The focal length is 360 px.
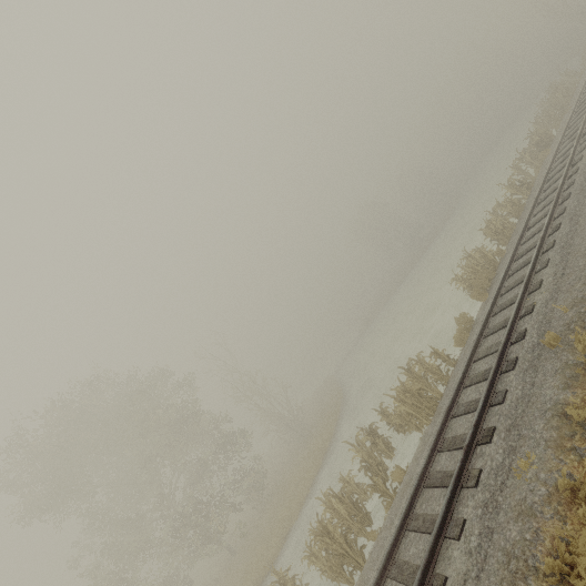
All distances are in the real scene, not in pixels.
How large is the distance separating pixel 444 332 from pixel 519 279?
7.63 metres

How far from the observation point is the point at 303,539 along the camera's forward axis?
16975 millimetres

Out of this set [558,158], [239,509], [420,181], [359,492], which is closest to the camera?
[359,492]

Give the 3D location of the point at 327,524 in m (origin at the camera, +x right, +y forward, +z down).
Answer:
(1.03, 10.27, 6.51)

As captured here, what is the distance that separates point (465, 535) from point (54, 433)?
88.3 feet

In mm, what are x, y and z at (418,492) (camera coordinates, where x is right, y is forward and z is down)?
(3041, 8549, 4734)

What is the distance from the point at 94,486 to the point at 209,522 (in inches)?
308

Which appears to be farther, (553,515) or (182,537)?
(182,537)

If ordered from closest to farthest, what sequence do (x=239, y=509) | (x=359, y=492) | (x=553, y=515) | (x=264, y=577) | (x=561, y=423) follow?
(x=553, y=515), (x=561, y=423), (x=359, y=492), (x=264, y=577), (x=239, y=509)

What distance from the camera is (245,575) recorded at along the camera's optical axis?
1956cm

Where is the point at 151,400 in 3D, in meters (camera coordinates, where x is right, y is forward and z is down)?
(-9.63, 25.26, 7.32)

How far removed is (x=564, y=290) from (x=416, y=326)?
16.6 metres

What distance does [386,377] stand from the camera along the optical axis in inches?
905

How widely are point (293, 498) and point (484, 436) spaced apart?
680 inches

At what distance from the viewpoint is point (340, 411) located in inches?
1142

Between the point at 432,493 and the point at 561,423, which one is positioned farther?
the point at 432,493

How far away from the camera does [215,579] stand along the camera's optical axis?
24946 mm

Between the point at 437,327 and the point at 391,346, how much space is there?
8640 millimetres

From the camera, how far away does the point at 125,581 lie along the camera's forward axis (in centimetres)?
2193

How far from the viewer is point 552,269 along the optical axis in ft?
32.5

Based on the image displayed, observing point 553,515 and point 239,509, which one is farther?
point 239,509
